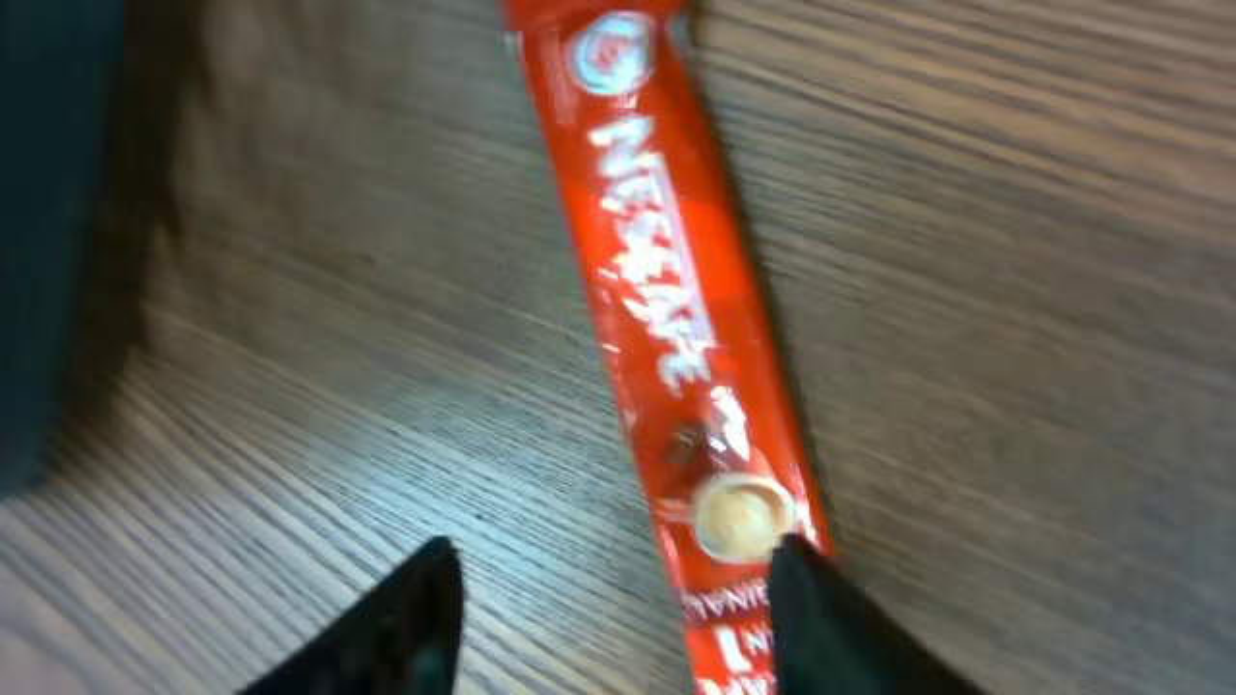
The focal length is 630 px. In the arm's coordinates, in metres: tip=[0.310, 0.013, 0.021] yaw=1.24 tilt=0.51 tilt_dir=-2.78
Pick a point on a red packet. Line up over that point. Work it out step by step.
Red packet: at (688, 348)
Spot straight below the gripper: (657, 520)
Offset right in the picture ≈ 0.006 m
Offset up in the picture ≈ 0.033 m
Picture right, in the arm's axes = (cos(yaw), sin(yaw)) = (cos(1.24), sin(1.24)) = (0.325, 0.946)
Picture up, in the arm's axes = (-sin(yaw), cos(yaw)) = (-0.946, 0.325)
Move = offset right × picture right + offset up × picture up = 0.006 × (0.325, 0.946) + 0.033 × (-0.946, 0.325) = (-0.029, 0.016) m
Goal = tip + move = (0.310, 0.013) + (-0.029, 0.016) = (0.281, 0.029) m
Distance to move = √((-0.029)² + 0.016²) = 0.033 m
Already lined up (within 0.02 m)? 0.033 ≥ 0.02, so no
